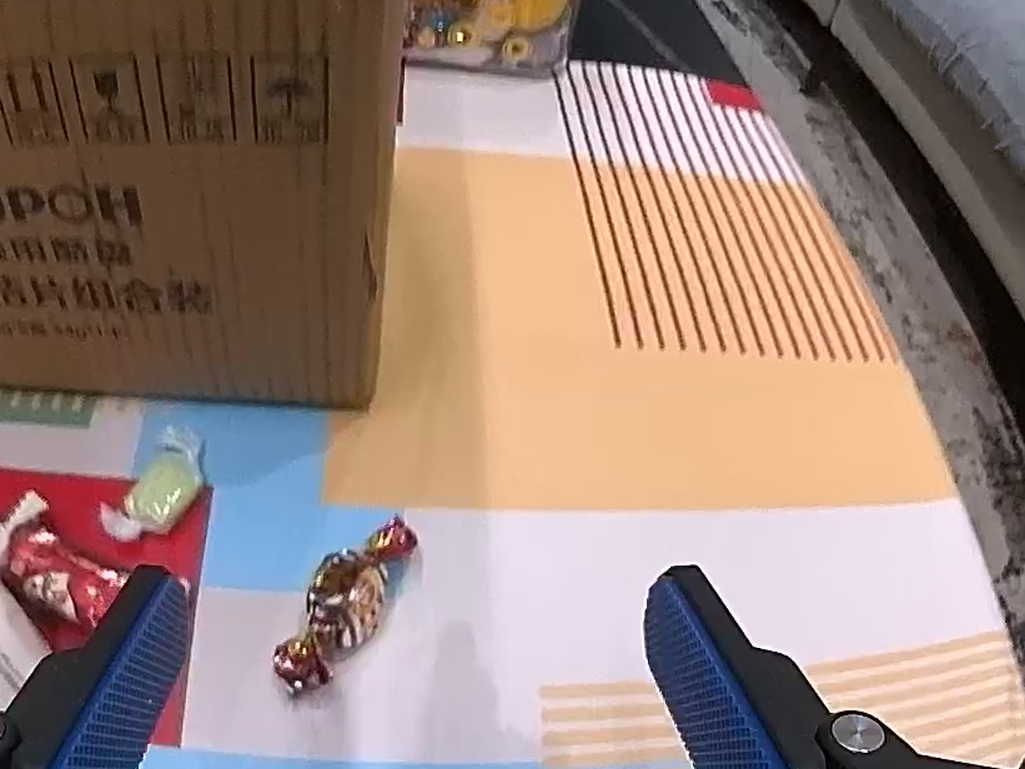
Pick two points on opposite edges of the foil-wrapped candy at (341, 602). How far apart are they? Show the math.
Actual span ≈ 2.1 cm
Endpoints: (309, 586), (379, 622)
Span in pixels = √((379 − 309)² + (622 − 586)²) = 79 px
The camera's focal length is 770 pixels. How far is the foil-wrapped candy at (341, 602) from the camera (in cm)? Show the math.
Depth = focal length × actual span / span in pixels = 770 × 2.1 / 79 = 20.5 cm
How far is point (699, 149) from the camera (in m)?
0.38
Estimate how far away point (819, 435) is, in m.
0.27
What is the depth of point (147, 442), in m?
0.24
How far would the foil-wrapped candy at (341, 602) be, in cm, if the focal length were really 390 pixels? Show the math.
Depth = focal length × actual span / span in pixels = 390 × 2.1 / 79 = 10.4 cm
